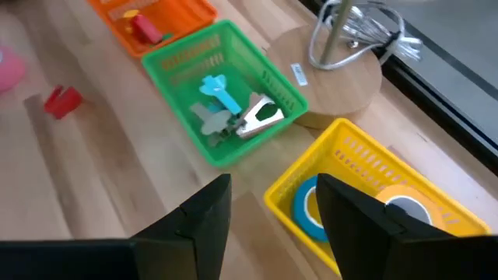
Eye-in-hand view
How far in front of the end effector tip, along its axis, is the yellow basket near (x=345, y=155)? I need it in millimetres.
148 mm
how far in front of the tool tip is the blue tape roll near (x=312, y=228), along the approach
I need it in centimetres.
9.4 cm
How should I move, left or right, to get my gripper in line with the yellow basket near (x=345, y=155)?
right
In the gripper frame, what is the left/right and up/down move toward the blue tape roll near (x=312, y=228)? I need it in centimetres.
right 4.3 cm, down 10.3 cm
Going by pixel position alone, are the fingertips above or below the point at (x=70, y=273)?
above
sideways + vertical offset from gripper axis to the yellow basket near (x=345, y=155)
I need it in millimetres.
right 85 mm, down 53 mm
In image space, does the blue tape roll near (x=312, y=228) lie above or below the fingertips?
below
